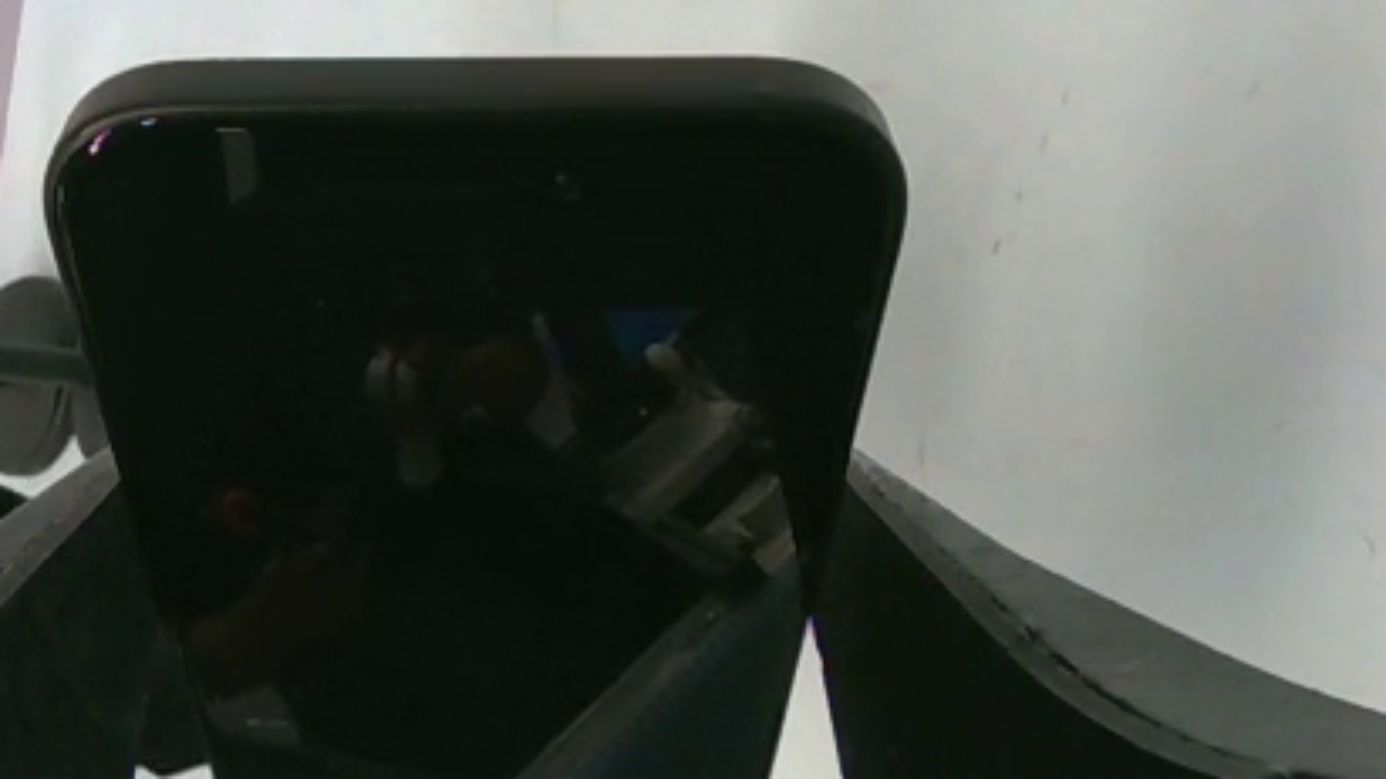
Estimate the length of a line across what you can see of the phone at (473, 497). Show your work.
Actual size ≈ 7.0 cm
Endpoints: (126, 497), (838, 497)
Apparent size = 838 − 126 = 712 px
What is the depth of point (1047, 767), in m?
0.083
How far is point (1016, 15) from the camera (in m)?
0.385
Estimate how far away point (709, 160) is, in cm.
10.4
